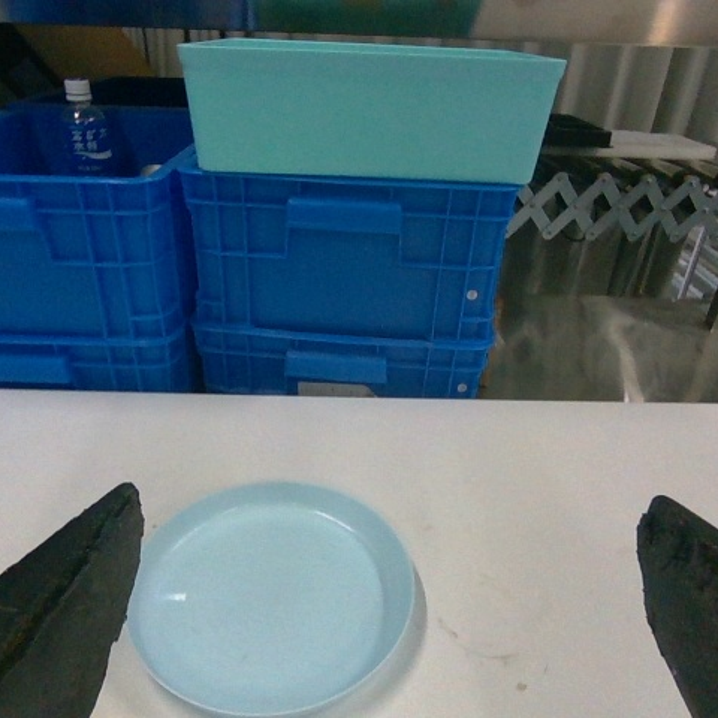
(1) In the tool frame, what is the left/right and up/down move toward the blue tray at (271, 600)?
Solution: Left 5.4 centimeters, down 25.2 centimeters
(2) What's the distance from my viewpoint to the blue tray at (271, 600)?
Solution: About 38.9 centimeters
